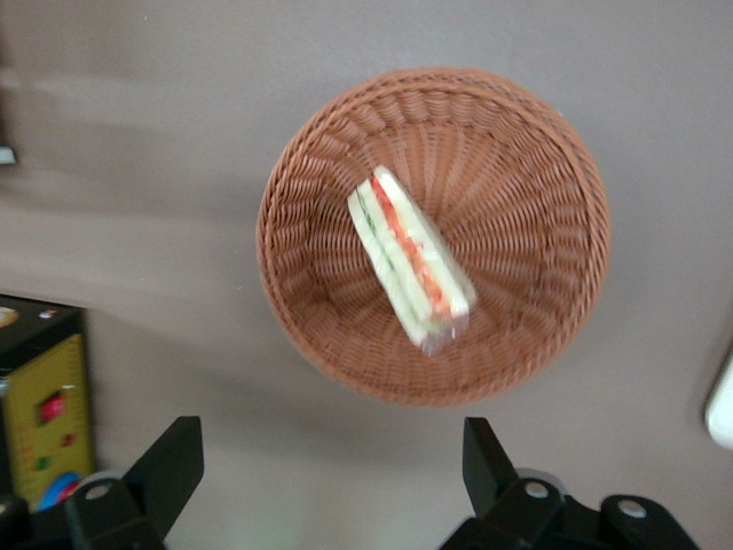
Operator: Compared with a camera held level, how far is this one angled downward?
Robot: 72°
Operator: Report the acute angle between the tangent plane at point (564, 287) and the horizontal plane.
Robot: 56°
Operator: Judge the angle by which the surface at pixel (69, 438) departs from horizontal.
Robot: 90°
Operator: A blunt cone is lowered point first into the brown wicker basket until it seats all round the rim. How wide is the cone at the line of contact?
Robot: 0.272 meters
